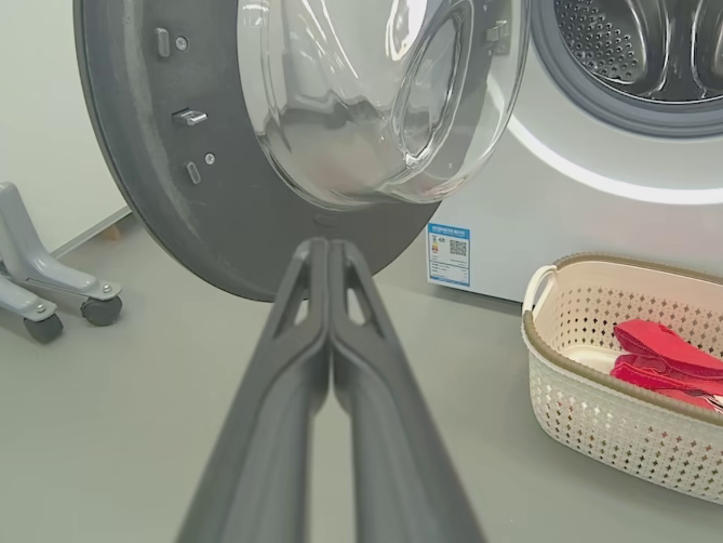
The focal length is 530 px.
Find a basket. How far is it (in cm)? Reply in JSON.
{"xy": [596, 419], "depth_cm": 55.3}
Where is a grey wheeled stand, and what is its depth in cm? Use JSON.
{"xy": [19, 278], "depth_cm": 78.7}
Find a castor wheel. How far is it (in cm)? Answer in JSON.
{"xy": [43, 330], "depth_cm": 68.4}
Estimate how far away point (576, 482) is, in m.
0.554
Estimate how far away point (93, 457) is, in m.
0.560
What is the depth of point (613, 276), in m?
0.697
